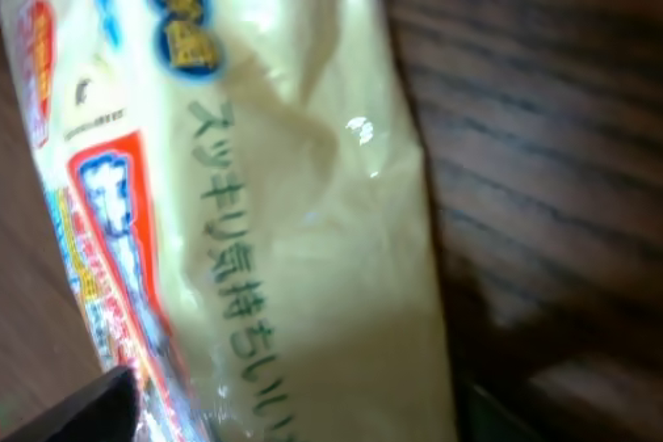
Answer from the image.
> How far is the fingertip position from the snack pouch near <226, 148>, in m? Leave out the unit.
0.056
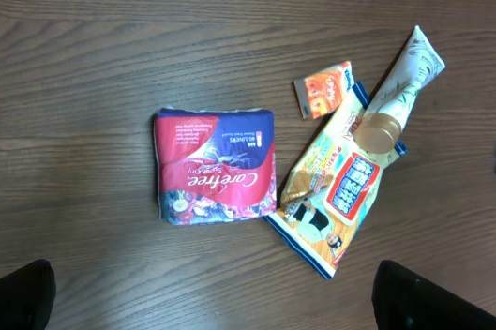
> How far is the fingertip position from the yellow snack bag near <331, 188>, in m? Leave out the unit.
0.332
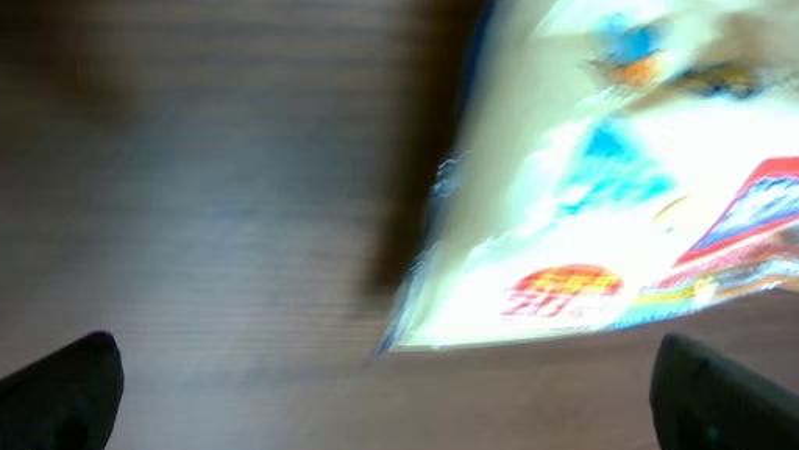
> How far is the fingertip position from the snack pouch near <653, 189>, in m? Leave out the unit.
0.089
